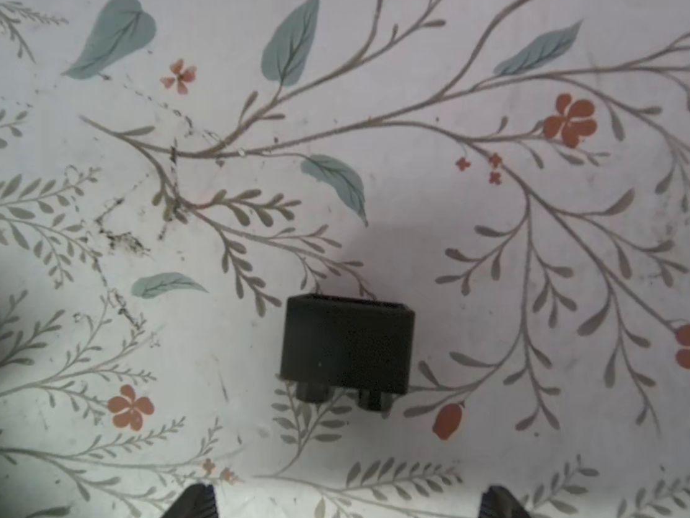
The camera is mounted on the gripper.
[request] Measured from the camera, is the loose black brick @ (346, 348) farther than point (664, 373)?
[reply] No
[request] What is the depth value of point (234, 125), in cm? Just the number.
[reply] 14.0
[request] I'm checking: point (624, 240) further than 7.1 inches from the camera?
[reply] No
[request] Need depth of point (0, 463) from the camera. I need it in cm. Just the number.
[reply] 13.8
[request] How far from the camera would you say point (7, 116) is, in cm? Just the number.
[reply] 14.5
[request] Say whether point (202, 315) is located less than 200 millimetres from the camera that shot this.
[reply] Yes
